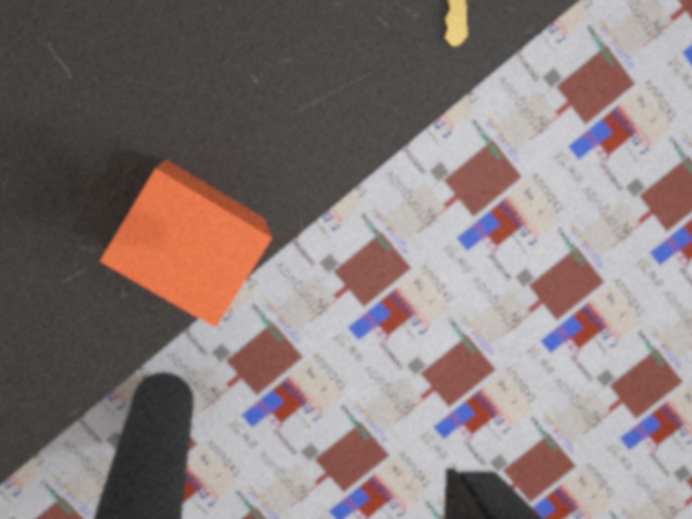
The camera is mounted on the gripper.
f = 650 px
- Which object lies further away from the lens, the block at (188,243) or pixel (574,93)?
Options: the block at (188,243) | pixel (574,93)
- pixel (574,93)
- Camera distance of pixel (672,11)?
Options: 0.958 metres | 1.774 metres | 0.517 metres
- 0.958 metres
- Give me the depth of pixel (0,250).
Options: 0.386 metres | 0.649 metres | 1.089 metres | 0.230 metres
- 0.230 metres
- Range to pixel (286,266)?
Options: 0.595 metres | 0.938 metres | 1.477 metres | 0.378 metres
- 0.938 metres
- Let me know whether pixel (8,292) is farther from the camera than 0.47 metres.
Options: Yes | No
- No
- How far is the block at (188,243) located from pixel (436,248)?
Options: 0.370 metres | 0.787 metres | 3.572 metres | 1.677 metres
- 0.787 metres
